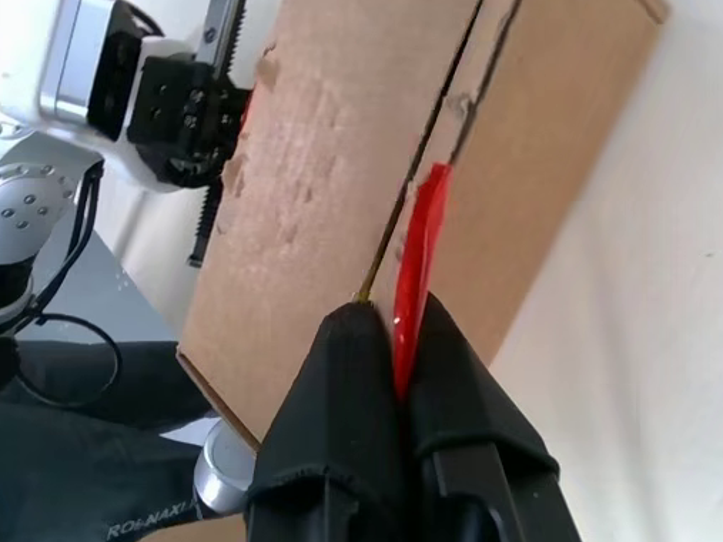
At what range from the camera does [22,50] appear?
193 mm

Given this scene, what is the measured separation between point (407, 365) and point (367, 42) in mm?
77

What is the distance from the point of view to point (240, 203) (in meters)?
0.149

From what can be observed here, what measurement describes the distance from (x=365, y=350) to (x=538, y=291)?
13.8 centimetres

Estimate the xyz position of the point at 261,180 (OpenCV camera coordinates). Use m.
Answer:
(-0.025, -0.023, 0.142)

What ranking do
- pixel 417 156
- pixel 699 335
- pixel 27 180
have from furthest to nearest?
pixel 27 180 > pixel 699 335 > pixel 417 156

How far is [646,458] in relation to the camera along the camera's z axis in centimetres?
17.9

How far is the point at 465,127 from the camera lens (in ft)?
0.331

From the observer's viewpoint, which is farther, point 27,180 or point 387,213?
point 27,180

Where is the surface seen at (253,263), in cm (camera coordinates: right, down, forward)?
(-2.7, -0.2, 14.1)

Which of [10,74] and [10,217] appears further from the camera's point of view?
[10,217]

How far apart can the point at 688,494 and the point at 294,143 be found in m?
0.158

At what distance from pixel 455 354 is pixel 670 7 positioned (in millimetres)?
151

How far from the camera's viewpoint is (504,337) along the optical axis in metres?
0.199

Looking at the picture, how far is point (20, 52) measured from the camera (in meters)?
0.193

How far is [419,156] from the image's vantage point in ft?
0.354

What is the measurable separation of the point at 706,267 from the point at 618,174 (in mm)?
38

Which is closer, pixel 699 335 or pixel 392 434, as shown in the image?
pixel 392 434

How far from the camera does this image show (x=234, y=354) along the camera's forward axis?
0.144 m

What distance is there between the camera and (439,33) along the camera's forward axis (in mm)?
105

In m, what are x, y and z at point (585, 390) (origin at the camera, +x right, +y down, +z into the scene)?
(0.075, 0.040, 0.188)

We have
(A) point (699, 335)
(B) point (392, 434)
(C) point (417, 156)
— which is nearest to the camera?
(B) point (392, 434)

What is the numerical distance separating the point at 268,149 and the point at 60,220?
23.5cm
